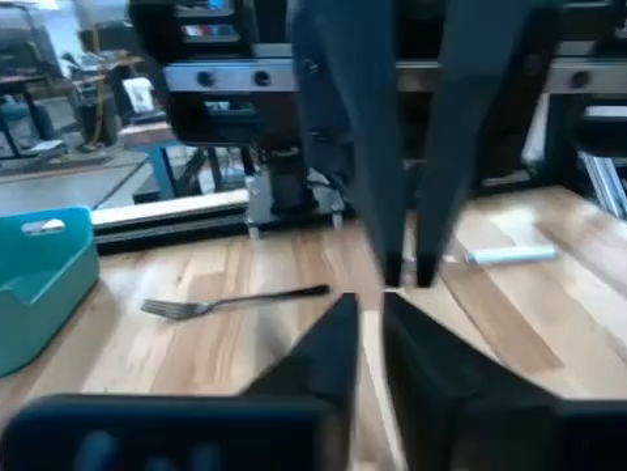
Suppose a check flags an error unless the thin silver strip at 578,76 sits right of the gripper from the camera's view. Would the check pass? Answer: Yes.
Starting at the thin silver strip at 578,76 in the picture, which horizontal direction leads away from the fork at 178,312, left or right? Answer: Right.
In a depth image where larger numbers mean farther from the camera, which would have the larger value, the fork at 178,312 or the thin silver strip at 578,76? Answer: The fork.
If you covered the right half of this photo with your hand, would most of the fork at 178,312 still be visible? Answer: Yes.
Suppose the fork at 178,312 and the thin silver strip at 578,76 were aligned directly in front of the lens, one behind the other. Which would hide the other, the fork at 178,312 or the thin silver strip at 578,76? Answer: The thin silver strip.
